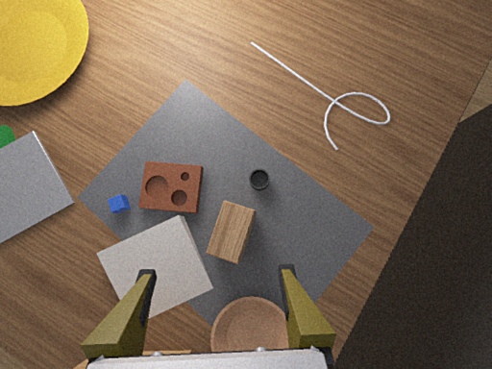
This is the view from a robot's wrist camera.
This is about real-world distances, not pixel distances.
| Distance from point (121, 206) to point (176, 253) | 0.114 m |
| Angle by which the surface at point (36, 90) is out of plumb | 67 deg |
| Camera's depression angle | 79 deg |
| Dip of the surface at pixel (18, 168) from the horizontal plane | 11 deg |
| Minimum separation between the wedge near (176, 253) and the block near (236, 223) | 0.022 m |
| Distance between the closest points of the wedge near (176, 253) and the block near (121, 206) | 0.049 m |
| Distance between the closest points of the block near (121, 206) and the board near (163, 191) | 0.019 m |
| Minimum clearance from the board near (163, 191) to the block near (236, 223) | 0.043 m |
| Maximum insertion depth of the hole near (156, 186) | 0.008 m |
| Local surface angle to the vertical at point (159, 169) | 90 deg |
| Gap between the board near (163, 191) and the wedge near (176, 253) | 0.007 m |
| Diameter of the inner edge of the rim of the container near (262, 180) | 0.027 m |
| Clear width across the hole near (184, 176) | 0.015 m |
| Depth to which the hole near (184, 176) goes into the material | 0.009 m |
